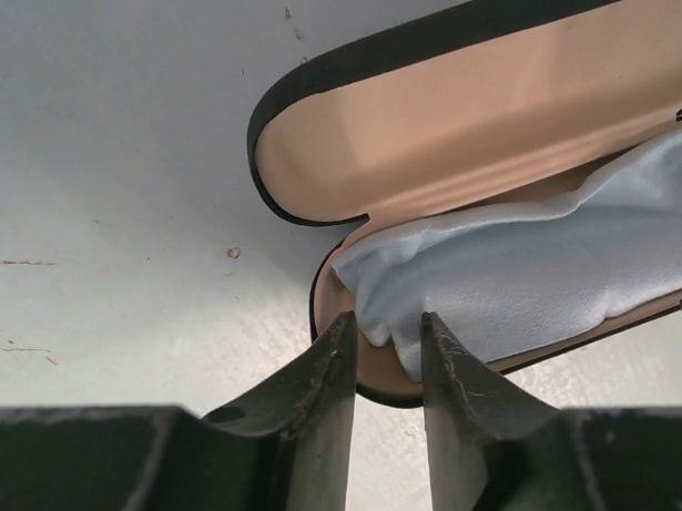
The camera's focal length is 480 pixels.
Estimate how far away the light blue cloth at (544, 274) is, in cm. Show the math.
True size ≈ 4.6 cm
Endpoints: (520, 202), (567, 338)
Size in pixels = √((567 - 520)² + (338 - 202)²) = 144 px
Distance from the camera = focal length · true size / size in pixels = 480 · 4.6 / 144 = 15.3 cm
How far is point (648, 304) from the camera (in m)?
0.15
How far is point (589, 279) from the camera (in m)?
0.15
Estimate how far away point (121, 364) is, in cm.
15.4
